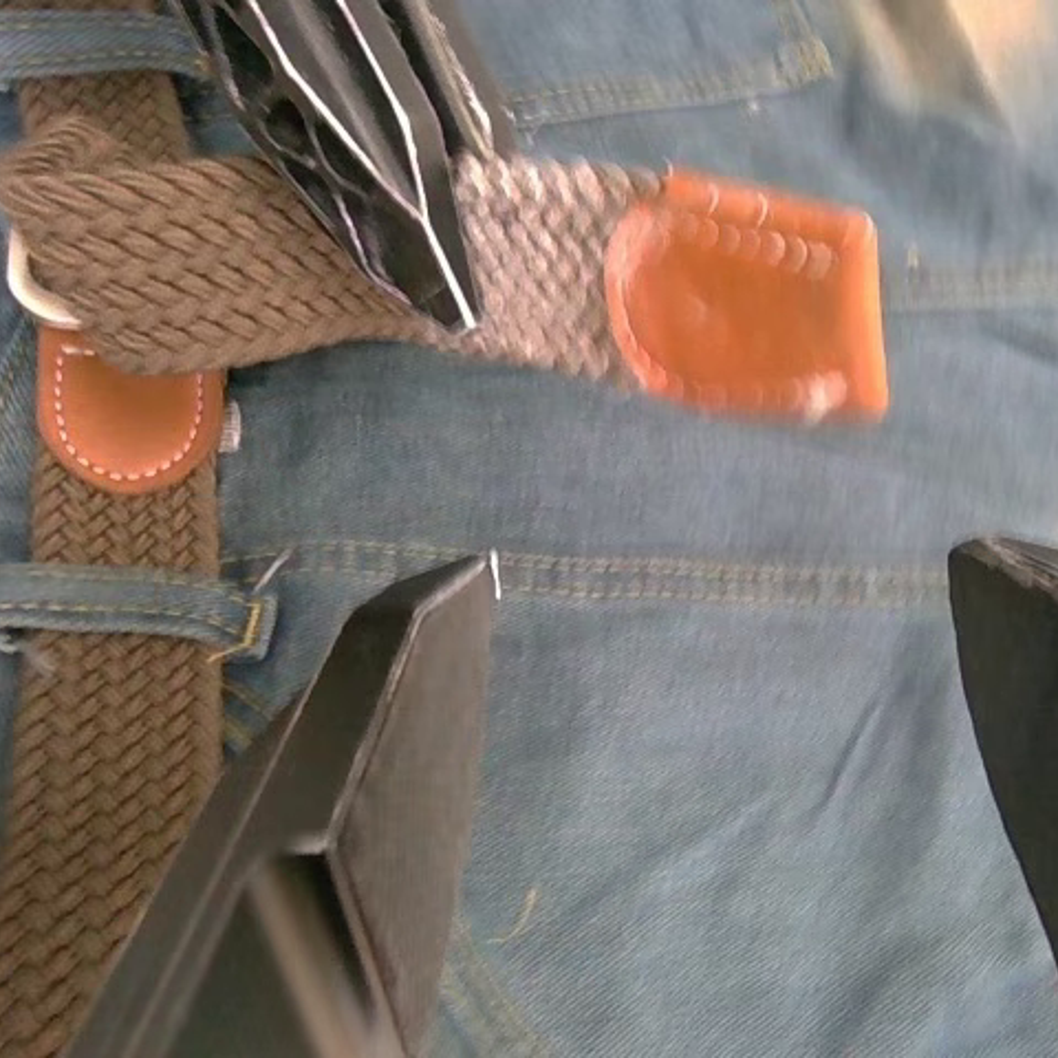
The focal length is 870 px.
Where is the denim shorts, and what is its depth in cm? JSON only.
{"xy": [743, 854], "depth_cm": 19.7}
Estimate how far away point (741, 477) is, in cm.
22.6
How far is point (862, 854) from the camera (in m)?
0.20
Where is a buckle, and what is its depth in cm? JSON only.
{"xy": [355, 93], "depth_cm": 12.3}
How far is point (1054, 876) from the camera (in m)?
0.08
